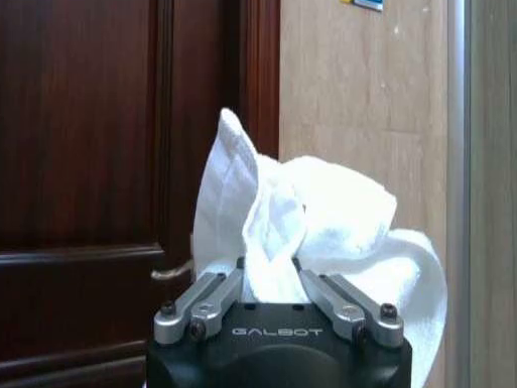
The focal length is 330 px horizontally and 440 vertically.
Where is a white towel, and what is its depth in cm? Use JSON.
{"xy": [269, 212], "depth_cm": 19.4}
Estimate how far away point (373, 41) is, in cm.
76.2
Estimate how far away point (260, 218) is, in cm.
18.8
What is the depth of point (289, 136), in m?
0.669
